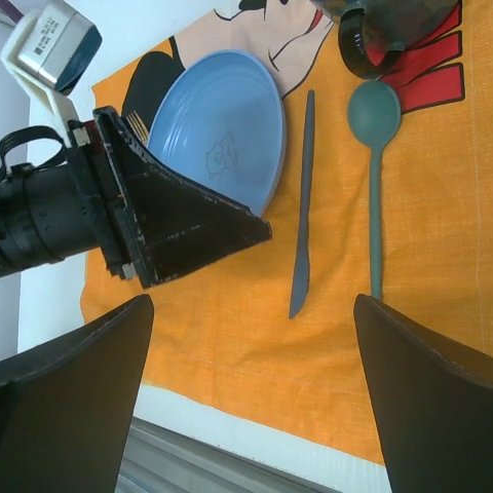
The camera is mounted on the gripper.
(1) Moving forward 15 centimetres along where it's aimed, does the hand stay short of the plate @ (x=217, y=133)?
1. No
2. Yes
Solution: 2
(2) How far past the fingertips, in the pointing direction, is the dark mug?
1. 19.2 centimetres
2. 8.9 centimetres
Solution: 1
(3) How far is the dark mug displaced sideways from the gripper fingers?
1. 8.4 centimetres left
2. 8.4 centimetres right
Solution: 2
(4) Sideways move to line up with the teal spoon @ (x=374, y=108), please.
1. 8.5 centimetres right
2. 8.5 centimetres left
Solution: 1
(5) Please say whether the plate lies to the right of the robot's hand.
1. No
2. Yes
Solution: 1
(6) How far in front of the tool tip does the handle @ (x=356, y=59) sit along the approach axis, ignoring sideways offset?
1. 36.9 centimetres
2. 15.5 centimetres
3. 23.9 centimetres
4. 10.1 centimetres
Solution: 2
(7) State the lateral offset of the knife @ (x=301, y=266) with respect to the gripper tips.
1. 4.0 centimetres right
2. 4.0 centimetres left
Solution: 1
